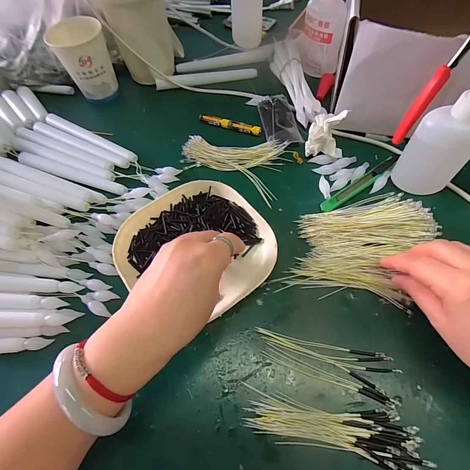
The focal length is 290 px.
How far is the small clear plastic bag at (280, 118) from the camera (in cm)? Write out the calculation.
Edges: (274, 95), (291, 142)
Actual size ≈ 6.6 cm
Apparent size = sqrt((291 - 274)^2 + (142 - 95)^2) = 50 px
Depth = focal length * actual size / apparent size = 290 * 6.6 / 50 = 38.3 cm
